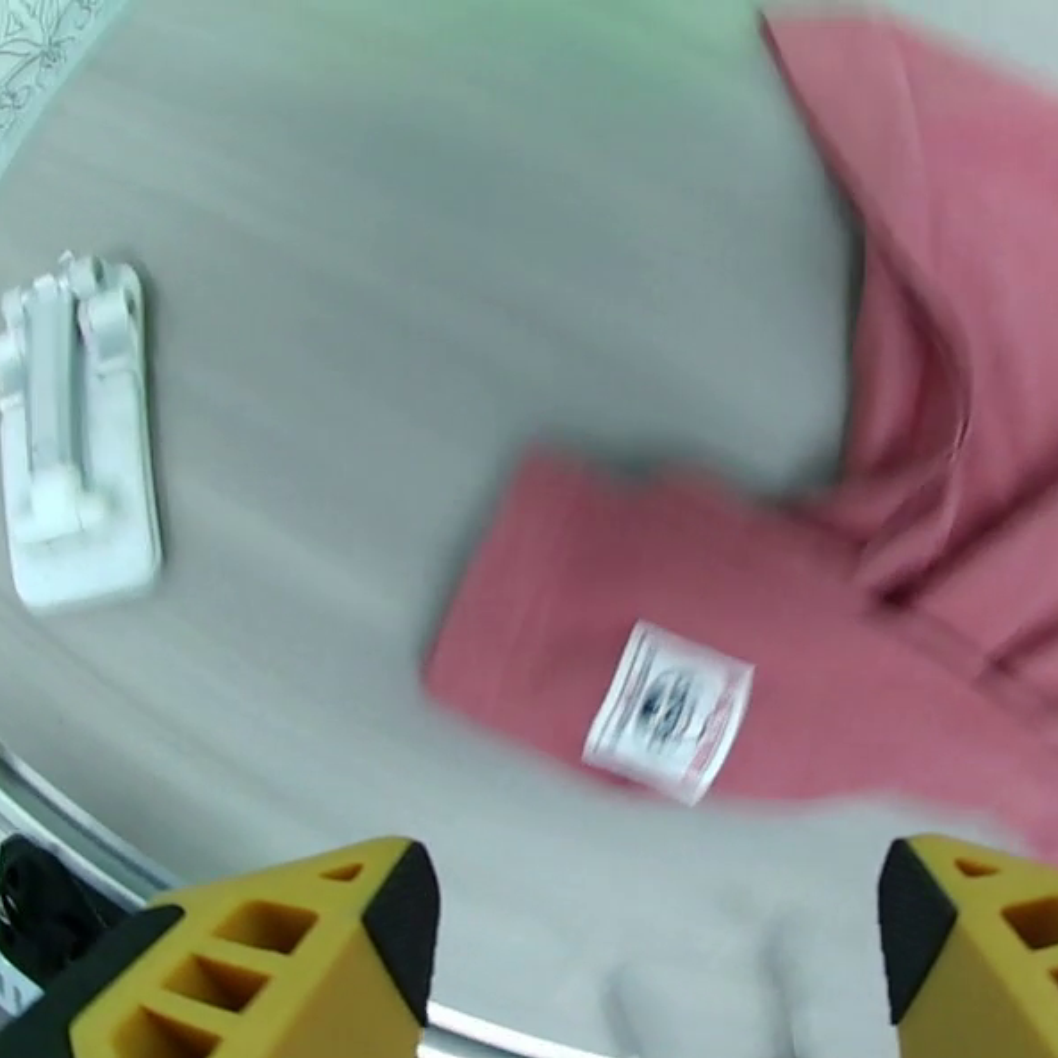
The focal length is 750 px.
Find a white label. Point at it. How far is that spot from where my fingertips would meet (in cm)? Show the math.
Where the fingertips would meet: pixel (653, 894), depth ≈ 9.0 cm
White label: pixel (671, 709), depth ≈ 23.9 cm
Forward = object depth - fingertip depth = 23.9 - 9.0 = 14.9 cm
Right of the fingertips ≈ 0.9 cm
Down from the fingertips ≈ 1.0 cm
Distance = √(forward² + right² + down²) = √(14.9² + 0.9² + 1.0²) = 15.0 cm
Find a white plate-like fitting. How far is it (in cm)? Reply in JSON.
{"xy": [66, 355], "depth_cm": 18.5}
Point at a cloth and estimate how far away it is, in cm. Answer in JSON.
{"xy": [1044, 616], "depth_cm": 27.3}
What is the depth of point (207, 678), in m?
0.208
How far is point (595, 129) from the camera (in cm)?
24.6
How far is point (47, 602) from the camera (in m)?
0.183
